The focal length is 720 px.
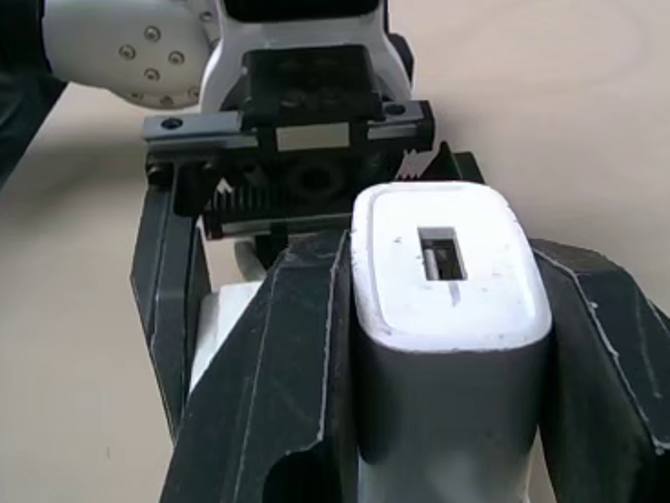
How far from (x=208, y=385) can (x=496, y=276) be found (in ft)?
0.115

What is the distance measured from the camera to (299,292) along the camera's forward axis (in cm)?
7.6

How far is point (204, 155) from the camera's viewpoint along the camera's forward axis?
17.6 centimetres

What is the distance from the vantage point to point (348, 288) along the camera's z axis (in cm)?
8.1

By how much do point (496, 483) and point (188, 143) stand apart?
11.6 cm

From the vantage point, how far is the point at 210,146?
0.571ft

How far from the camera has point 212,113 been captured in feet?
0.589

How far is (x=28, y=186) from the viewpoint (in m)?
0.301

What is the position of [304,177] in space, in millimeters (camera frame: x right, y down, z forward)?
(-8, -19, 185)

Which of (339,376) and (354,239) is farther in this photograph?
(354,239)

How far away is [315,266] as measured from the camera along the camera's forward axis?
82 mm

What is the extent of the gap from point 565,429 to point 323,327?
0.027 meters

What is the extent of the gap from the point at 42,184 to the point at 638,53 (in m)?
0.268

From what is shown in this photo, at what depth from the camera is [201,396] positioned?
6.5 cm

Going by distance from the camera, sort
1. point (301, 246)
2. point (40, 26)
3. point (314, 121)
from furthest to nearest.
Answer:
point (40, 26)
point (314, 121)
point (301, 246)

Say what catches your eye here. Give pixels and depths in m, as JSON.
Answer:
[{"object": "white charger", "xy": [446, 281], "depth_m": 0.082}]

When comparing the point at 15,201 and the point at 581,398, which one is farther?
the point at 15,201

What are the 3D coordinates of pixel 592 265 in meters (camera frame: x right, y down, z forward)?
(0.029, 0.002, 0.080)
